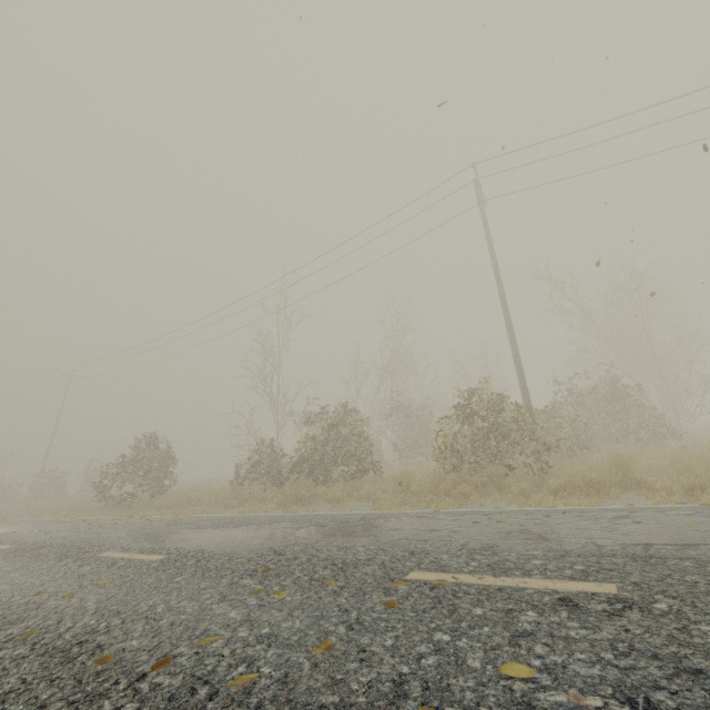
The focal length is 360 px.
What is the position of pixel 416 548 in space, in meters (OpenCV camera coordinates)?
(0.67, 2.10, 3.85)

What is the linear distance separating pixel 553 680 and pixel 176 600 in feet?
9.70

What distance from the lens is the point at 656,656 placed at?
168 cm

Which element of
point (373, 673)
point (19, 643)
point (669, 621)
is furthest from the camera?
point (19, 643)

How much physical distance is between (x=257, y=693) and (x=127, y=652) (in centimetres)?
118

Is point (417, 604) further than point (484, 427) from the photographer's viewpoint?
No

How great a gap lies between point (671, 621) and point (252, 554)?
157 inches

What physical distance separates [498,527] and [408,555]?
1.51m

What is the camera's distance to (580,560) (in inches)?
117

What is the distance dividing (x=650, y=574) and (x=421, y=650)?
1865 millimetres

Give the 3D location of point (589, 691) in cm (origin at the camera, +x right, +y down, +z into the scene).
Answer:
(100, 143, 151)

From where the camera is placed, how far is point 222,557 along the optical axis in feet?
14.3

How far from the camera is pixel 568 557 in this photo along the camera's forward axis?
3.07m

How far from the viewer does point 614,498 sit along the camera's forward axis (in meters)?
6.54

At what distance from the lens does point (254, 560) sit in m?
4.05

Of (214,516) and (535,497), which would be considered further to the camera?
(214,516)

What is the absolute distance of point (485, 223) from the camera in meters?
15.0

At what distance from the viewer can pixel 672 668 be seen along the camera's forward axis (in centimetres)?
158

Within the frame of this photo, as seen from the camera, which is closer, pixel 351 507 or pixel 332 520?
pixel 332 520

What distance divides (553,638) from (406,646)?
31.1 inches

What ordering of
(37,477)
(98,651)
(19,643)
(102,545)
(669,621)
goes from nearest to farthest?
(669,621)
(98,651)
(19,643)
(102,545)
(37,477)

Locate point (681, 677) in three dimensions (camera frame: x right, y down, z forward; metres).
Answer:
(1.41, 1.39, 1.53)

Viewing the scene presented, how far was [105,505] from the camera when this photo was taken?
1567cm
